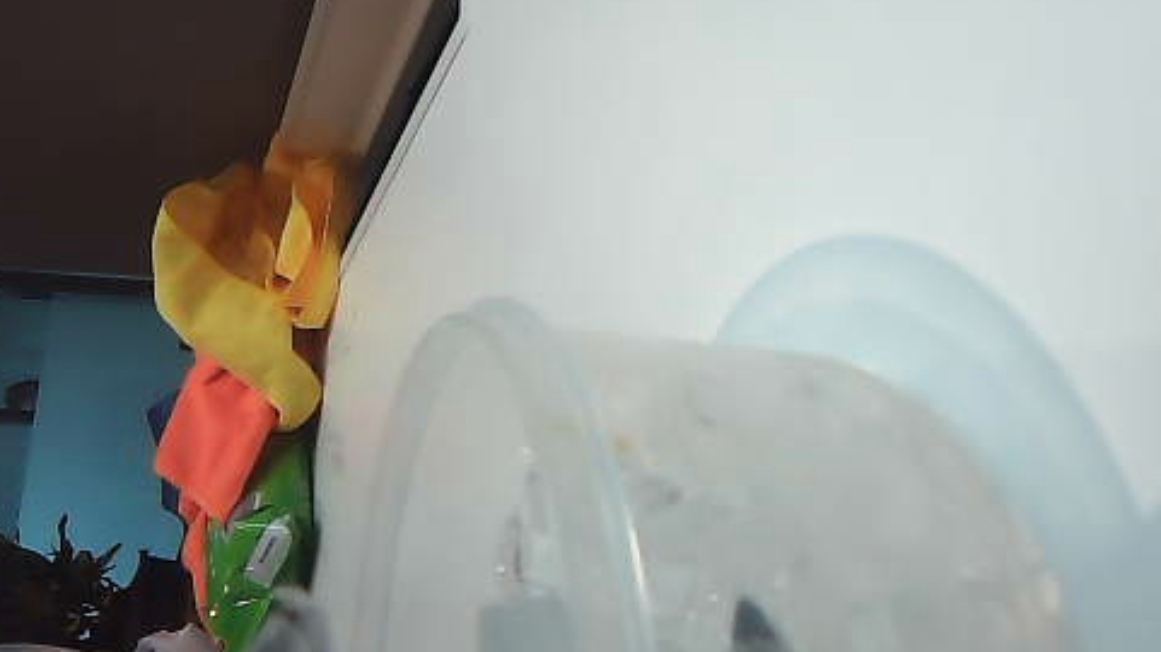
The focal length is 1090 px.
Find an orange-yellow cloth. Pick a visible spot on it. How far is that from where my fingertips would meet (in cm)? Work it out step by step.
Where the fingertips would meet: pixel (531, 619), depth ≈ 9.6 cm
Orange-yellow cloth: pixel (247, 242), depth ≈ 88.5 cm
Ahead = object depth - fingertip depth = 88.5 - 9.6 = 78.9 cm
Right of the fingertips ≈ -30.2 cm
Down from the fingertips ≈ 0.4 cm
Distance = sqrt(ahead^2 + right^2 + down^2) = sqrt(78.9^2 + (-30.2)^2 + 0.4^2) = 84.5 cm
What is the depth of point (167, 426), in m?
0.902
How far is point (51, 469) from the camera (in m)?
2.852
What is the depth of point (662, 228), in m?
0.299
